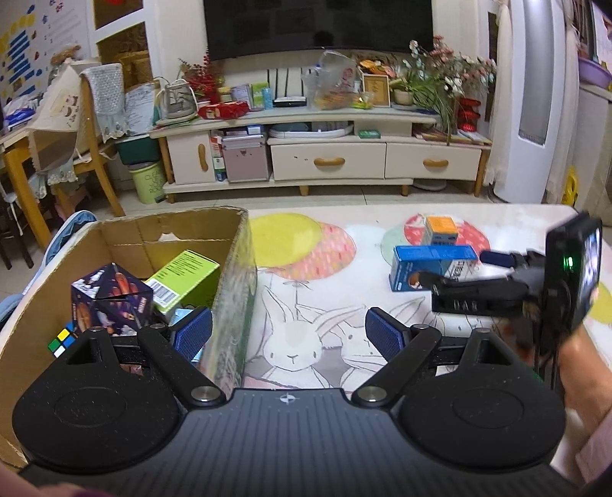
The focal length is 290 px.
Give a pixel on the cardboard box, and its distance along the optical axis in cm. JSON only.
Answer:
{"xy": [233, 275], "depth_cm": 22.2}

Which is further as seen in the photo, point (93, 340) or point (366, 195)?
point (366, 195)

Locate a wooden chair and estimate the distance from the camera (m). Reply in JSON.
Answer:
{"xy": [92, 126], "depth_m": 0.988}

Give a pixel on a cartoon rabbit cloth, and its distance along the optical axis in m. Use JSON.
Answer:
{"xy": [306, 337], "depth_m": 0.257}

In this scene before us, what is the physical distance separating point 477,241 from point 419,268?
0.159 meters

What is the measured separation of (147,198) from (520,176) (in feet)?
6.612

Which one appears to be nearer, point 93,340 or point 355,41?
point 93,340

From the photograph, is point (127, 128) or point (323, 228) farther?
point (127, 128)

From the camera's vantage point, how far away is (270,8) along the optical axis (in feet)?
3.376

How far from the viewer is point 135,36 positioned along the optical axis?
3.549 feet

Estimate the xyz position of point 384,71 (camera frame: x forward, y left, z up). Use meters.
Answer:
(1.194, -0.468, 0.867)

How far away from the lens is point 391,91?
1.213 m

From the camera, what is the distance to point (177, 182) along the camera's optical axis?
133.0cm

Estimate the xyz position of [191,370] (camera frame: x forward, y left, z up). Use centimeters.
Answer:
(6.9, 2.8, -3.5)

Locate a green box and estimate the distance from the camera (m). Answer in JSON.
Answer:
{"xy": [184, 277], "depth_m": 0.244}

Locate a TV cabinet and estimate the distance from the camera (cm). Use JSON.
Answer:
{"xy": [325, 157], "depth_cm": 122.2}

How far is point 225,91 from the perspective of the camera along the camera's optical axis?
122.2cm

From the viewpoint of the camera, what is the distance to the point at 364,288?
0.990ft

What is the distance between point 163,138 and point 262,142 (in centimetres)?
50.2

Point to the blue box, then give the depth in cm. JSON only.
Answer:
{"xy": [428, 260], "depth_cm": 27.0}

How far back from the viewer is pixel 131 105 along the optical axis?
1245mm

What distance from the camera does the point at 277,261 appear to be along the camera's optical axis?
0.351 metres

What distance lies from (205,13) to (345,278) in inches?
58.06
